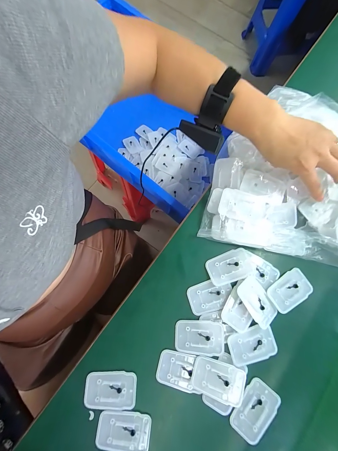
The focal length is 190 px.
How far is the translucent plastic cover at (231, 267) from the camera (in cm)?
30.3
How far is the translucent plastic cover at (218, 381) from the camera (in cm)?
26.3
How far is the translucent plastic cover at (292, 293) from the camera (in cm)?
29.4
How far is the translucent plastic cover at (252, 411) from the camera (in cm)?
25.9
